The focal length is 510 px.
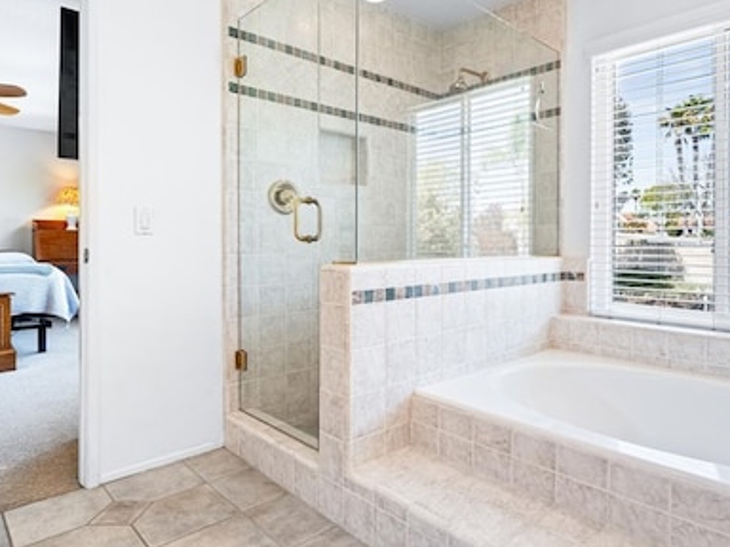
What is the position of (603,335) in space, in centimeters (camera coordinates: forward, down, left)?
(247, 30, -120)

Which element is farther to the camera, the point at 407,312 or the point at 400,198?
the point at 400,198

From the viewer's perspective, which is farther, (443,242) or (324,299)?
(443,242)

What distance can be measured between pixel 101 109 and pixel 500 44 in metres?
1.95

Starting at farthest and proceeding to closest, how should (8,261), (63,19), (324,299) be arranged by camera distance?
(8,261) → (63,19) → (324,299)

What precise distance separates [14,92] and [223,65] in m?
2.35

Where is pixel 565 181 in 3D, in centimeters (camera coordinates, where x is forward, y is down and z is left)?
(269, -51, -112)

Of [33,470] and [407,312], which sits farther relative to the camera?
[33,470]

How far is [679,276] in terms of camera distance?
2.29m

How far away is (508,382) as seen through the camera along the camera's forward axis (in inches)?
85.6

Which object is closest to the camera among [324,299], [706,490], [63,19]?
[706,490]

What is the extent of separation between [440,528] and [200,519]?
94 centimetres

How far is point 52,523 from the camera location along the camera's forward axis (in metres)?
1.99

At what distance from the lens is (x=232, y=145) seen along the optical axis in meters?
2.53

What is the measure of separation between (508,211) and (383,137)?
0.79 m

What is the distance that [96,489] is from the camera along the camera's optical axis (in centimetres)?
222

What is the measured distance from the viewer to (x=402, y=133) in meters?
2.39

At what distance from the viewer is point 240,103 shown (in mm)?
2537

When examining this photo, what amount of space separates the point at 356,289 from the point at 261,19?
1.52m

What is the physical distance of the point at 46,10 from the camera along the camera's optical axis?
11.3 ft

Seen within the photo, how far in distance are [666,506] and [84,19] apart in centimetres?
265

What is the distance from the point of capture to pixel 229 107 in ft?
8.23

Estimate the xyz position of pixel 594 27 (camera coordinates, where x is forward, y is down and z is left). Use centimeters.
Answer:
(251, -131, -122)
